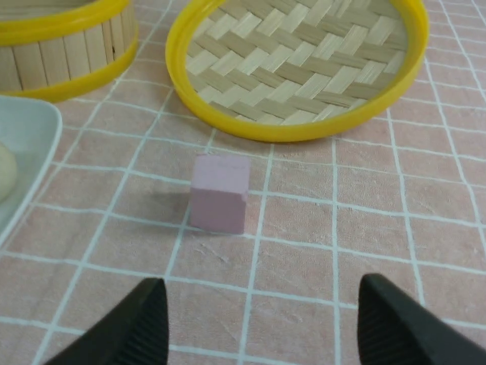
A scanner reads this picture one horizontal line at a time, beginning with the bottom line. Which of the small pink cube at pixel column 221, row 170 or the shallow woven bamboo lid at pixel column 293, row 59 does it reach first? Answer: the small pink cube
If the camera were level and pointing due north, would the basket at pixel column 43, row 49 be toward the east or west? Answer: west
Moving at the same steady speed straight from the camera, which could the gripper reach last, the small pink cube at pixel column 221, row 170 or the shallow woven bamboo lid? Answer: the shallow woven bamboo lid
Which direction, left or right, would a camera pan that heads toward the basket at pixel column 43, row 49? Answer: left
